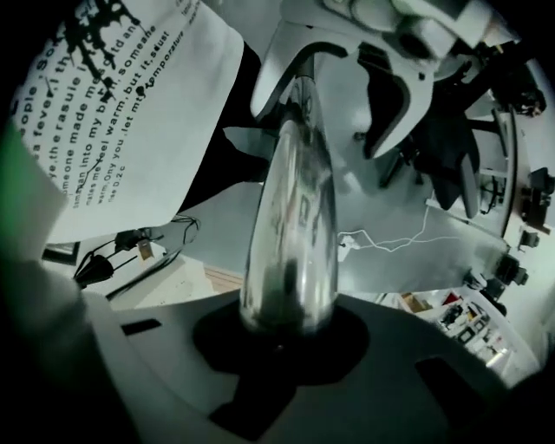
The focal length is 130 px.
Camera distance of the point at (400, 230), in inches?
approximately 36.0 inches
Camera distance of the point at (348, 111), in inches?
approximately 28.8 inches
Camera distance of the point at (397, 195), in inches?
approximately 33.4 inches
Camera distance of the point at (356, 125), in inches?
approximately 29.5 inches
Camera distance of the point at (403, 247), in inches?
approximately 37.4 inches
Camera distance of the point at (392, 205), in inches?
approximately 34.5 inches
